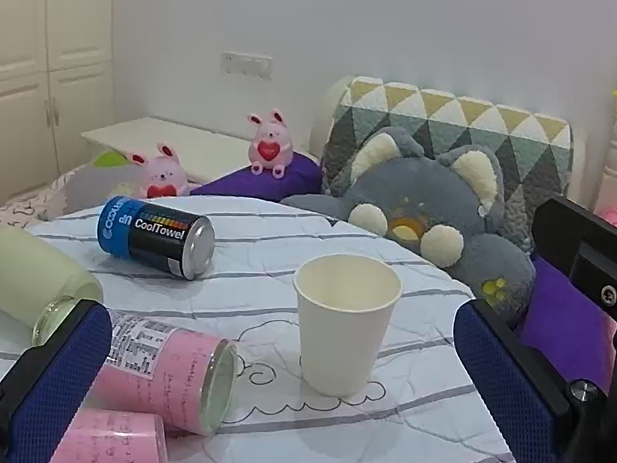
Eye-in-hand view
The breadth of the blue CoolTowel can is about 59 mm.
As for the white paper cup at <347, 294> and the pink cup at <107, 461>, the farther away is the white paper cup.
